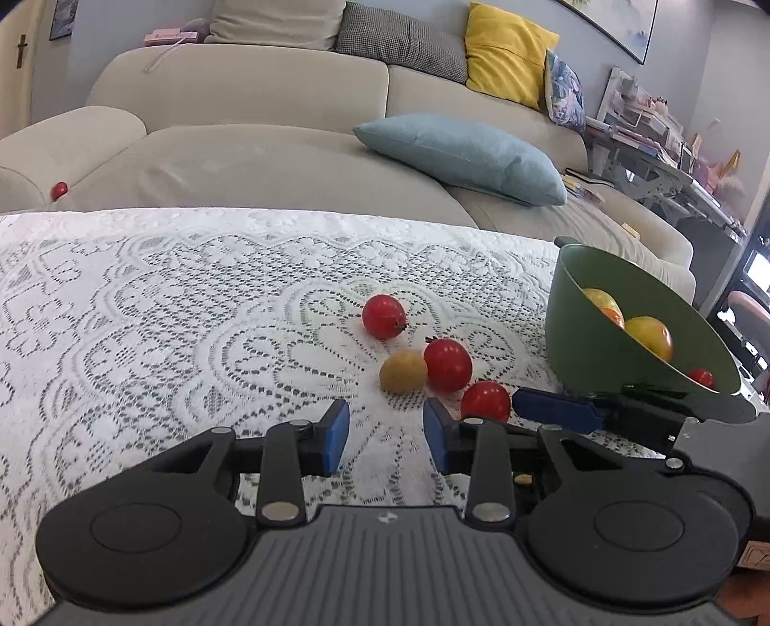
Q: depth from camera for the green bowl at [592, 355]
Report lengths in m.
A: 0.20 m, roughly.
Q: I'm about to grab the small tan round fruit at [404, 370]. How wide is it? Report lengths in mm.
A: Close to 28 mm.
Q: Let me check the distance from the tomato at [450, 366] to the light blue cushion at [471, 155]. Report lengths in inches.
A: The distance is about 22 in.
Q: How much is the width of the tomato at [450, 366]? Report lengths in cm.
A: The tomato at [450, 366]: about 3 cm.
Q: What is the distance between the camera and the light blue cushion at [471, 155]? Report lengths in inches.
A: Around 25 in.
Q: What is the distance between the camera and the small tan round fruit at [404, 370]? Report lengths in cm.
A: Maybe 21 cm.
